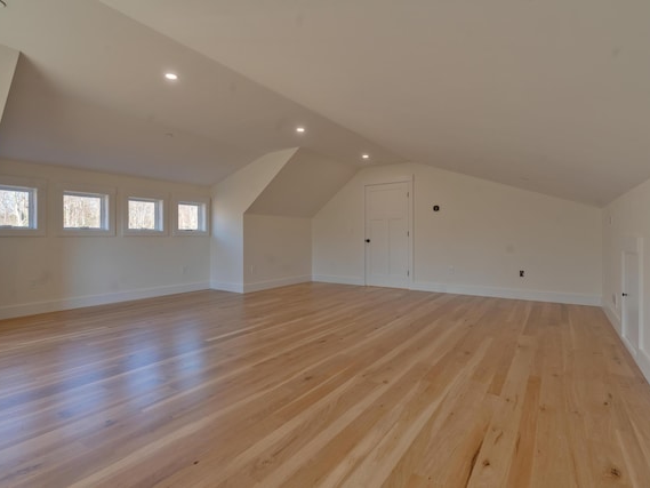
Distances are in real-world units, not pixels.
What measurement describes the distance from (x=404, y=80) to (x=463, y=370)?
81.3 inches

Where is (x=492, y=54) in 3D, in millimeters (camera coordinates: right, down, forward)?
(687, -777, 1462)

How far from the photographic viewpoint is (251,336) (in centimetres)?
354

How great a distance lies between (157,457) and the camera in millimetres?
1590

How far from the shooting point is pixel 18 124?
3618mm

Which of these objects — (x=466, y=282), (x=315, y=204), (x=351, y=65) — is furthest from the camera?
(x=315, y=204)

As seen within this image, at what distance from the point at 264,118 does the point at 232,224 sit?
2.71 metres

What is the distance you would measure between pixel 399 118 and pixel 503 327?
2.55 metres

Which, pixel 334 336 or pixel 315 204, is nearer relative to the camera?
pixel 334 336

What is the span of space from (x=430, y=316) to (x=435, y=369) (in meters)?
1.81

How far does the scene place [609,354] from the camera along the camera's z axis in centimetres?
303

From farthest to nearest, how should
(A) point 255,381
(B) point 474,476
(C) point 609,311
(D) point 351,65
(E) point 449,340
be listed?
1. (C) point 609,311
2. (E) point 449,340
3. (A) point 255,381
4. (D) point 351,65
5. (B) point 474,476

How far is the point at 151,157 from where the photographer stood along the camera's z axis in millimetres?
4995

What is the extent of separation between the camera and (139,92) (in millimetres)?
3295

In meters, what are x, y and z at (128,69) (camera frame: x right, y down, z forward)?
(-1.62, -1.43, 2.88)

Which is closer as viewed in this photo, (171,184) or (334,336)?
(334,336)

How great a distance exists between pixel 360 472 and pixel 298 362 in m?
1.35

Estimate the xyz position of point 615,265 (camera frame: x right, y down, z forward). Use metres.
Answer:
(3.14, 0.24, 3.88)

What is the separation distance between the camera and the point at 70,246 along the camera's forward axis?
15.8ft

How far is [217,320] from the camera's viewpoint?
4196 millimetres

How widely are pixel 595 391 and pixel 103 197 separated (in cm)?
610

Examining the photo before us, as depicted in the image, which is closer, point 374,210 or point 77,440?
point 77,440

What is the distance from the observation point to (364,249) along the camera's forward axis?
710 cm
